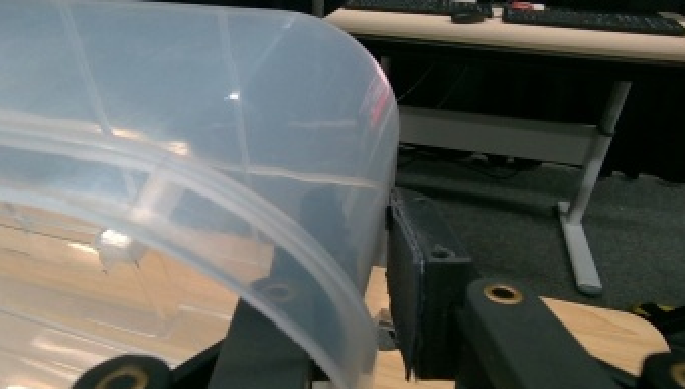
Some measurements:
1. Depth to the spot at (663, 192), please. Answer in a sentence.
From where the picture was taken, the spot at (663, 192) is about 190.9 cm away.
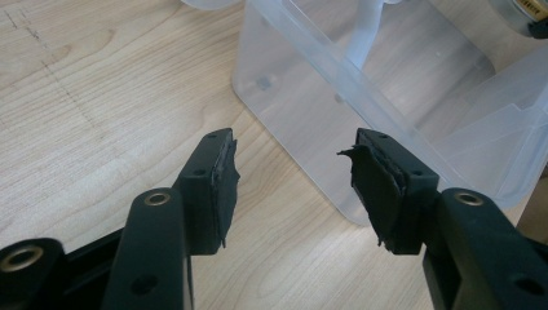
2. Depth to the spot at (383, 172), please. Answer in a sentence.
From where the picture was taken, the spot at (383, 172) is about 8.7 cm away.
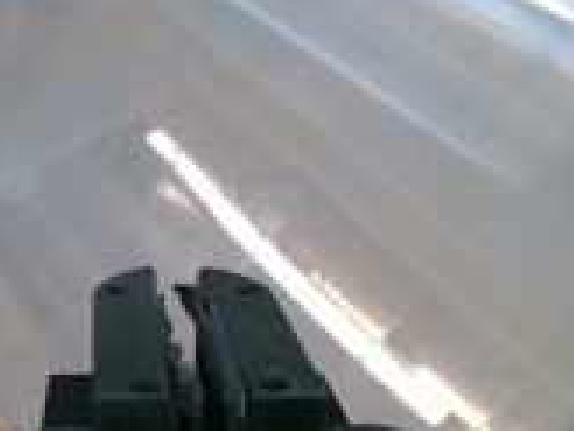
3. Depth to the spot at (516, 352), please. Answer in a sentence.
From where the picture was taken, the spot at (516, 352) is about 29.5 cm away.
